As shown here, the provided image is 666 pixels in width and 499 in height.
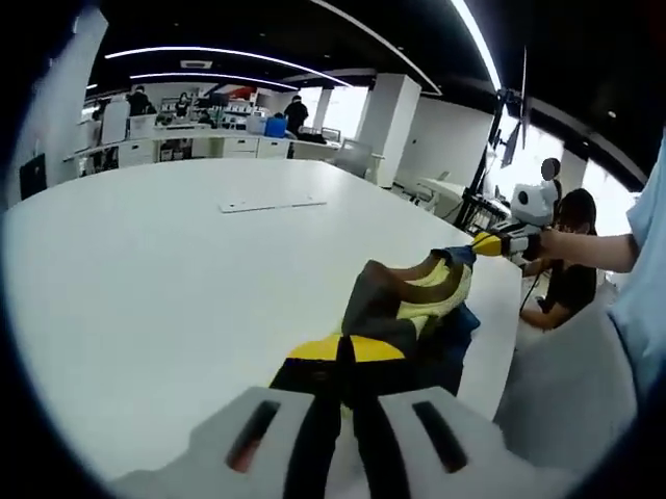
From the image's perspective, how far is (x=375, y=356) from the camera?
0.09 m

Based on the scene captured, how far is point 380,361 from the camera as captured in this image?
0.08m

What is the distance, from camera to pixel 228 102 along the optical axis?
13.600 feet

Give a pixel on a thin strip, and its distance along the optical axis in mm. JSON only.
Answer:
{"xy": [273, 204], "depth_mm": 506}

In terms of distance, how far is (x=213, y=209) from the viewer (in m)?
0.41

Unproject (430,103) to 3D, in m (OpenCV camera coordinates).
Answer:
(2.106, -3.409, 4.220)

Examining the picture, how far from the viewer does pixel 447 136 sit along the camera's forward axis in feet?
13.74

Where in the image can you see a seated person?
[567, 265]

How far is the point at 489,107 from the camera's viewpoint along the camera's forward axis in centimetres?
327.1

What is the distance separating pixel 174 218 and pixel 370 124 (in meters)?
4.61

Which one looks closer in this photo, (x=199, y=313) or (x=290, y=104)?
(x=199, y=313)

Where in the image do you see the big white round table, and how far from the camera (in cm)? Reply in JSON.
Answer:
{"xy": [156, 270], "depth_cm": 22.1}

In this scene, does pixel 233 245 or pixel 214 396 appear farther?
pixel 233 245

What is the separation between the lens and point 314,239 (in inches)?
16.17

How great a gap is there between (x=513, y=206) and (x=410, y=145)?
5249mm

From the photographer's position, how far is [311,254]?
0.37 m

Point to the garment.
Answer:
(410, 303)

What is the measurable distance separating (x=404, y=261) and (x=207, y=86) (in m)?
7.35

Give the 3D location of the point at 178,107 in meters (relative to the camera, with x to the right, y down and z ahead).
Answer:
(-3.951, -3.272, 3.341)

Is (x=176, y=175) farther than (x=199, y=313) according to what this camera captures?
Yes

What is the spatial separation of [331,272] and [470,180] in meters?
4.92
